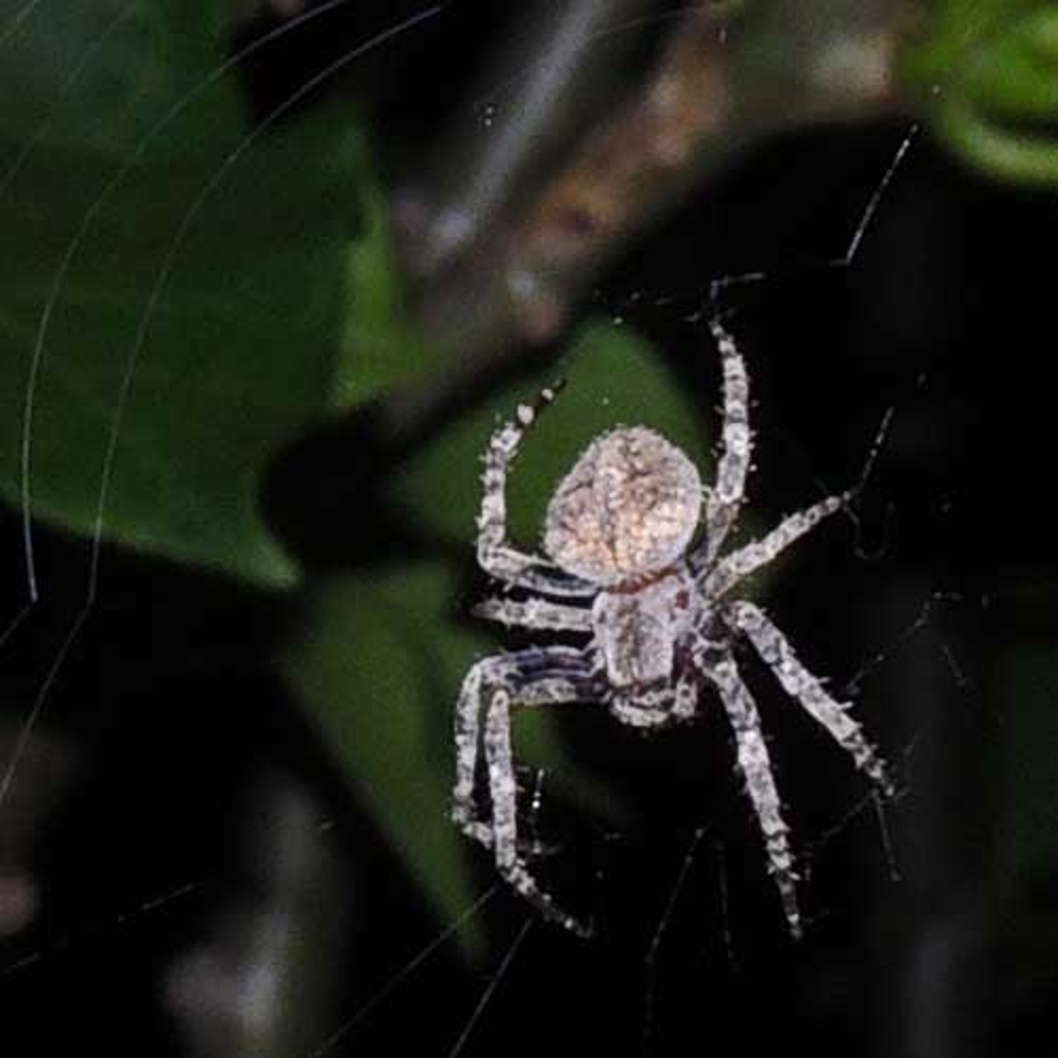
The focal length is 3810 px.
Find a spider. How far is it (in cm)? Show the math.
Position in the image: (635, 621)
Edges: (585, 934), (716, 320)
Size in pixels = sqrt((716 - 585)^2 + (934 - 320)^2) = 628 px
Real size: about 3.5 cm
Distance = focal length * real size / size in pixels = 3810 * 3.5 / 628 = 21.2 cm
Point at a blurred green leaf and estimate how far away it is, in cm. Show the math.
Position in the image: (405, 714)
Edges: (345, 578), (477, 938)
Size in pixels = sqrt((477 - 345)^2 + (938 - 578)^2) = 383 px
Real size: about 2.0 cm
Distance = focal length * real size / size in pixels = 3810 * 2.0 / 383 = 19.9 cm
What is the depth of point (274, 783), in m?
0.215
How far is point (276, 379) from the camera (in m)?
0.177
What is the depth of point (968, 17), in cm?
18.3
